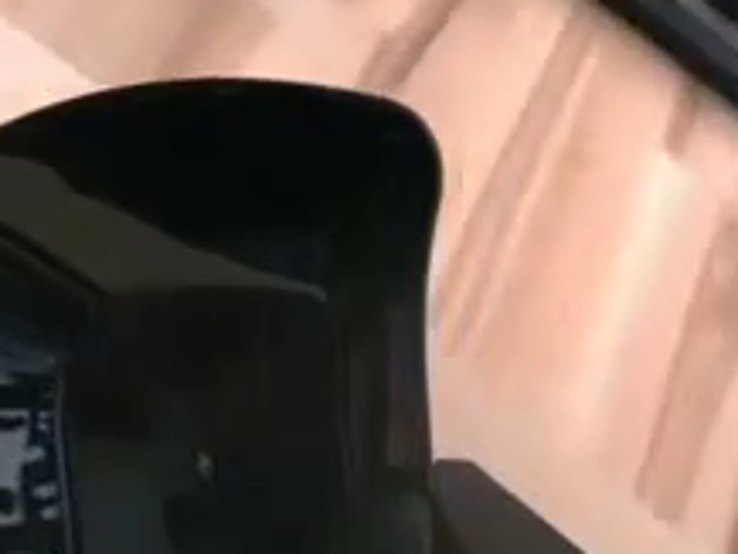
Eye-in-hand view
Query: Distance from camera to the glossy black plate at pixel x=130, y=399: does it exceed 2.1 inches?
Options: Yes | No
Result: Yes
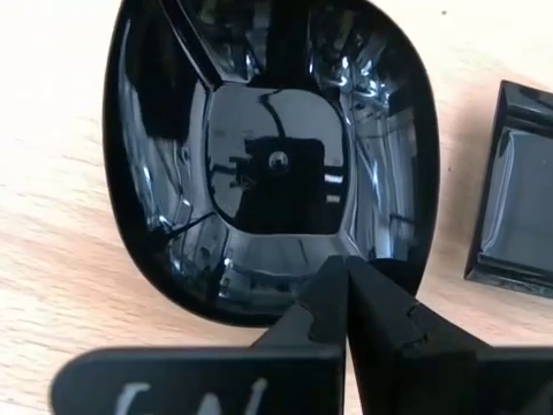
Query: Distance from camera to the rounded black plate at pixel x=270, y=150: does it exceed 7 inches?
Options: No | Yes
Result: No
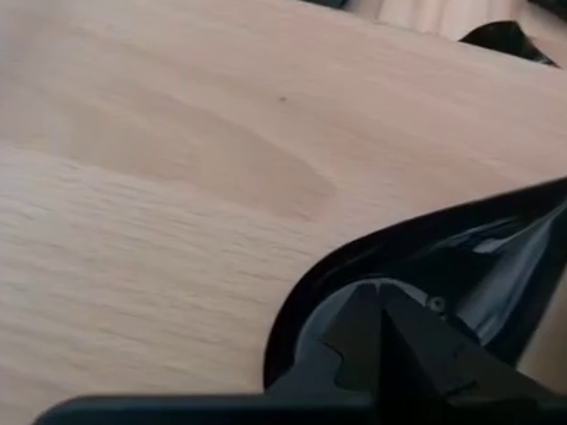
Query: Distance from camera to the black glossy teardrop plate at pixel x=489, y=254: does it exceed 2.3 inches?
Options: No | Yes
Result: Yes
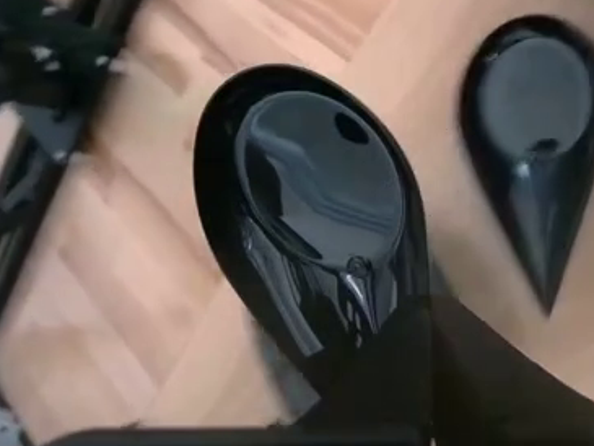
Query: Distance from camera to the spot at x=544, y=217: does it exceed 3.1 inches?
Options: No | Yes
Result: Yes
